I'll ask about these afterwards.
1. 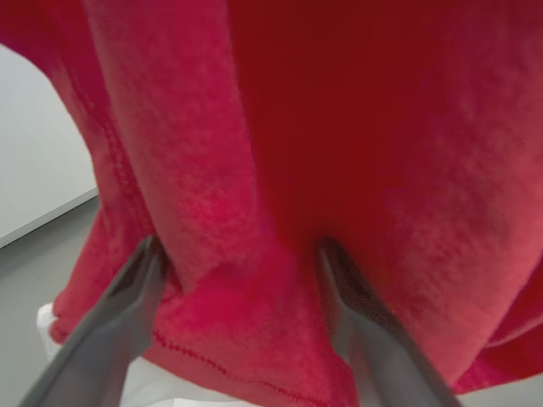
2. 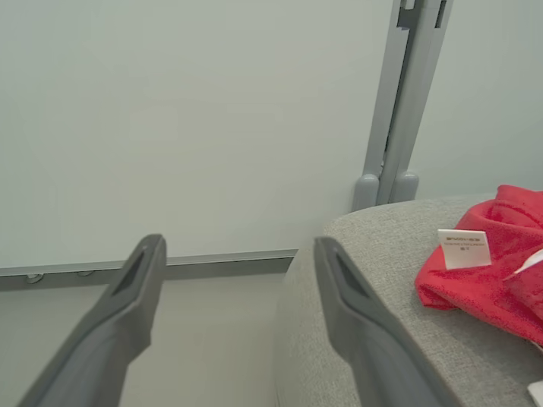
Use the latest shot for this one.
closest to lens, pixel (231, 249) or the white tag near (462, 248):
white tag near (462, 248)
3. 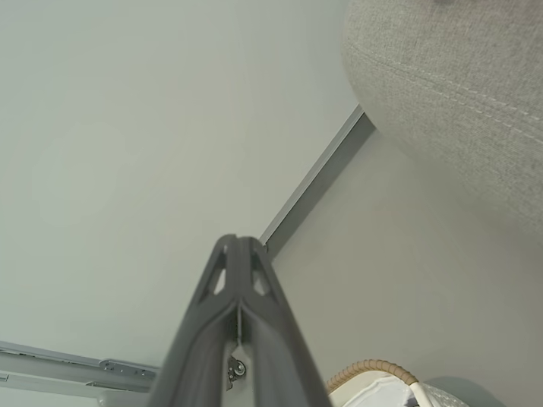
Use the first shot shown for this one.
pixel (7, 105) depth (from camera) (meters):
0.44
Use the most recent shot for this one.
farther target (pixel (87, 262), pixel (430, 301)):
pixel (87, 262)
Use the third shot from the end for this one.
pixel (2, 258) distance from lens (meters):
0.59
